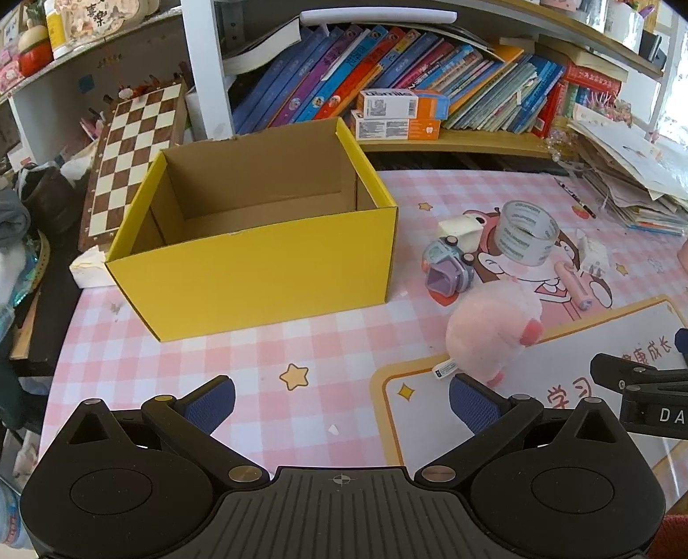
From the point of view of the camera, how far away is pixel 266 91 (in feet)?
1.532

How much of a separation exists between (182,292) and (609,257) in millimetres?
565

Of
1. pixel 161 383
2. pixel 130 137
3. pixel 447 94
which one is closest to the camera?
pixel 161 383

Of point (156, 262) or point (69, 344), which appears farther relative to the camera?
point (69, 344)

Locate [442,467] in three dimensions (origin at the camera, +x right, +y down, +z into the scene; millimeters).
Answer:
(21, 40, 61)

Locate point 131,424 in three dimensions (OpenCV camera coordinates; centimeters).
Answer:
(-6.2, 4.1, 7.5)

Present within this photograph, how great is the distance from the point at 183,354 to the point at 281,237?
157mm

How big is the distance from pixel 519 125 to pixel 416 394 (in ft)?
1.974

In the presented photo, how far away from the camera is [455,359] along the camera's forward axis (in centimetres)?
25.6

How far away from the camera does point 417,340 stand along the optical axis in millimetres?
300

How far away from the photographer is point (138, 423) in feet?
0.250

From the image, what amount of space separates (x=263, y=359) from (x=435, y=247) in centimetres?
20.3

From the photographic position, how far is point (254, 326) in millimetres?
310

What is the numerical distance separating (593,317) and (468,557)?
1.294 ft

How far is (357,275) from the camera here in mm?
289

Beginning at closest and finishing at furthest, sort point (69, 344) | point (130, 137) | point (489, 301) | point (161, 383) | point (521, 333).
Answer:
1. point (521, 333)
2. point (489, 301)
3. point (161, 383)
4. point (69, 344)
5. point (130, 137)

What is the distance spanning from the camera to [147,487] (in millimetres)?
47

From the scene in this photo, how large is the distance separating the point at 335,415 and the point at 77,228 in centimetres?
44.2

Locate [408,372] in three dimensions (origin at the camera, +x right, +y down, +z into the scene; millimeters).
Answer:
(57, 81, 278)

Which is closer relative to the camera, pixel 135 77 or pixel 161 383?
pixel 161 383

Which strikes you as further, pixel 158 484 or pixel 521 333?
pixel 521 333

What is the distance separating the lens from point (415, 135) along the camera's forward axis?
1.657ft

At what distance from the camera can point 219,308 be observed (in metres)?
0.283
